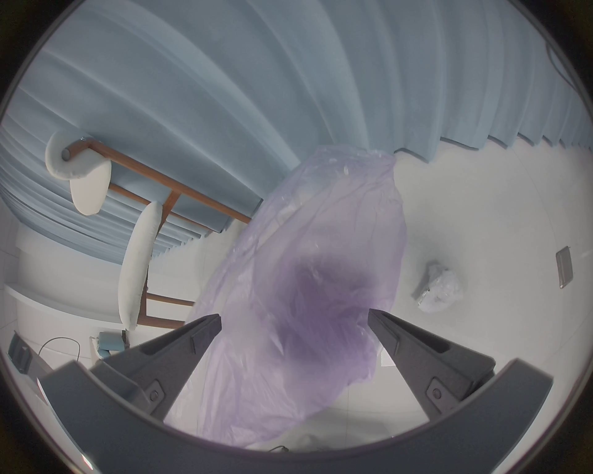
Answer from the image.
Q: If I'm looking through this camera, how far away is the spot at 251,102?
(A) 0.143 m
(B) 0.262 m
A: (B) 0.262 m
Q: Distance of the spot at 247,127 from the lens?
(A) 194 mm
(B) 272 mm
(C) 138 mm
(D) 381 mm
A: (D) 381 mm
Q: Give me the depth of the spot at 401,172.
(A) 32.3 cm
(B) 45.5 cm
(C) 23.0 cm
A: (B) 45.5 cm
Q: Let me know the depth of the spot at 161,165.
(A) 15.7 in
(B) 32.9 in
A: (A) 15.7 in
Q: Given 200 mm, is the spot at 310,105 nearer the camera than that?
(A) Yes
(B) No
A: (B) No
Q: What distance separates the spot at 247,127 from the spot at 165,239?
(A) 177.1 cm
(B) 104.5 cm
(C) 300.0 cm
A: (B) 104.5 cm
